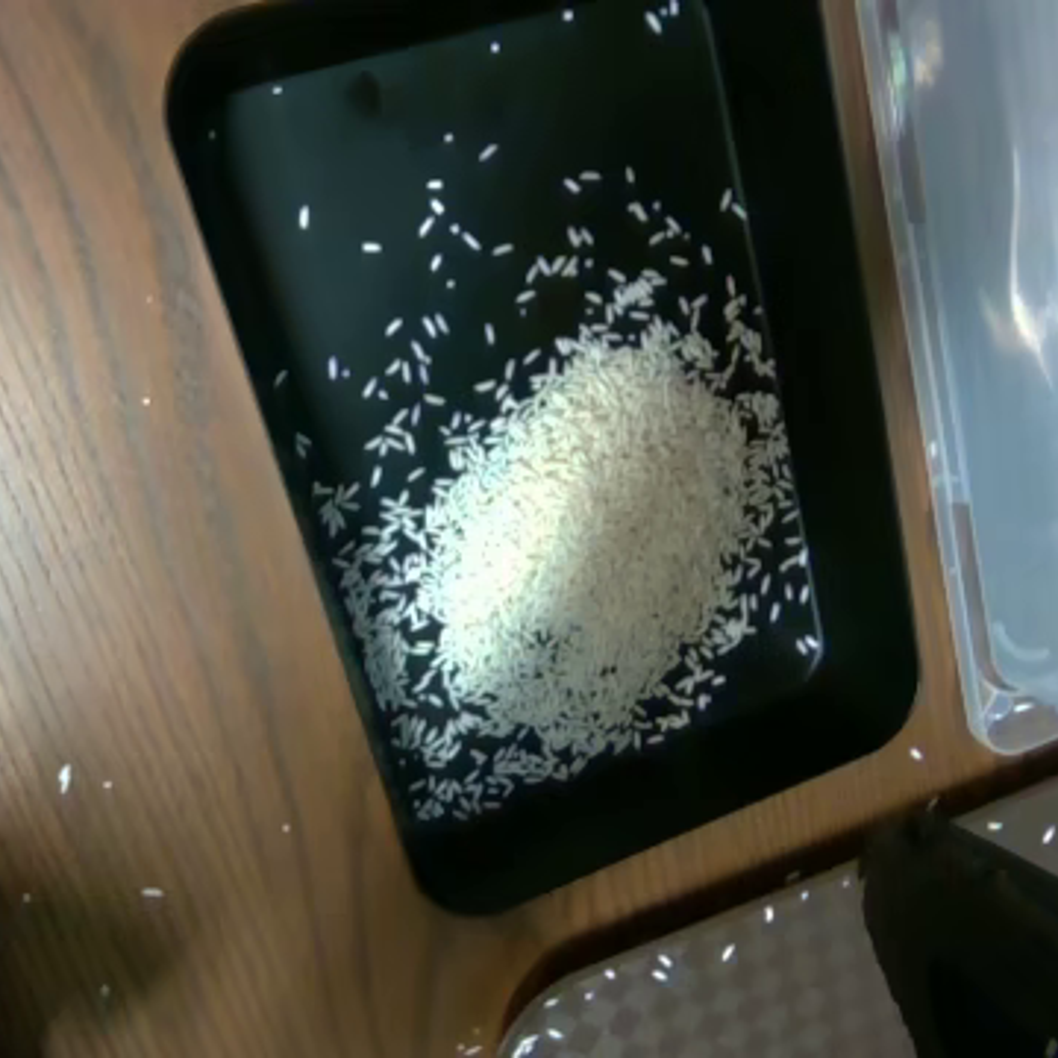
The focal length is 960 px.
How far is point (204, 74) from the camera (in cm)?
26.3
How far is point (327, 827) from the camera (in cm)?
33.1
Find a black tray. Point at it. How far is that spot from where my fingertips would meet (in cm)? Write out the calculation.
Where the fingertips would meet: at (407, 869), depth ≈ 9.5 cm
Black tray: at (386, 74), depth ≈ 28.1 cm
Ahead = object depth - fingertip depth = 28.1 - 9.5 = 18.6 cm
Right of the fingertips ≈ -0.8 cm
Down from the fingertips ≈ -16.9 cm
Distance = √(ahead² + right² + down²) = √(18.6² + (-0.8)² + (-16.9)²) = 25.1 cm
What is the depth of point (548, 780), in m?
0.34
